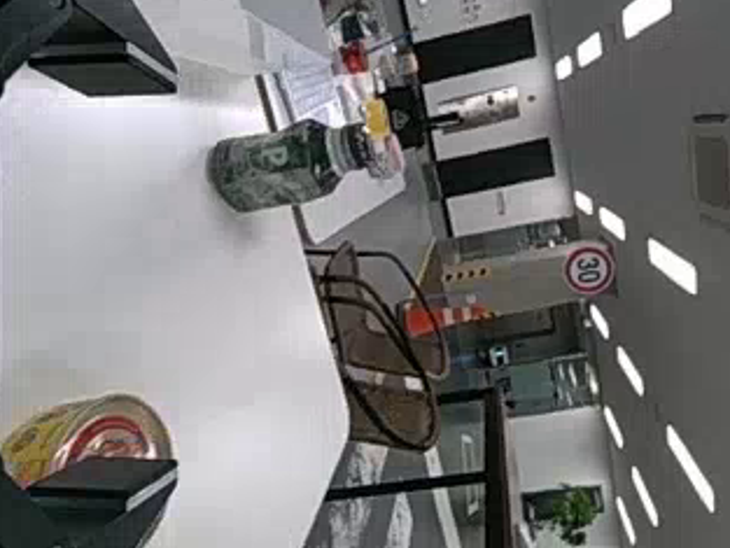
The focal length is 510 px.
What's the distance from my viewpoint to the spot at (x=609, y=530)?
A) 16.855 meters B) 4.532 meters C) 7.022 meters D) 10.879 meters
C
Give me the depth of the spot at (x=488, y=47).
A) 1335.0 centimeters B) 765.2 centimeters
B
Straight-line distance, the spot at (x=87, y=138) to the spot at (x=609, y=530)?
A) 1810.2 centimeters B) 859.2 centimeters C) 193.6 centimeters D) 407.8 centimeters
B
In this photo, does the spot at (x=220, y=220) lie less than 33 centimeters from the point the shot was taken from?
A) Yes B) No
B
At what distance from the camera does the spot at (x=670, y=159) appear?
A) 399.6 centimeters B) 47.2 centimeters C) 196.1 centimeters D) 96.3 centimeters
A
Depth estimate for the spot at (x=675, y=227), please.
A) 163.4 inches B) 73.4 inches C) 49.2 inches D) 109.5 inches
A
